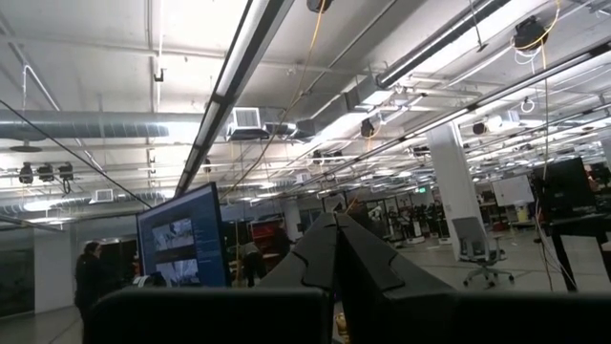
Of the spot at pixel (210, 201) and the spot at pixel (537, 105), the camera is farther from the spot at pixel (537, 105).
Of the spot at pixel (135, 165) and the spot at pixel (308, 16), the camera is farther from the spot at pixel (135, 165).
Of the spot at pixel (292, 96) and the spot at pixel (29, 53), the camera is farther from the spot at pixel (292, 96).
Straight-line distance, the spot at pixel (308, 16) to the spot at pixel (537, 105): 14.8 ft.
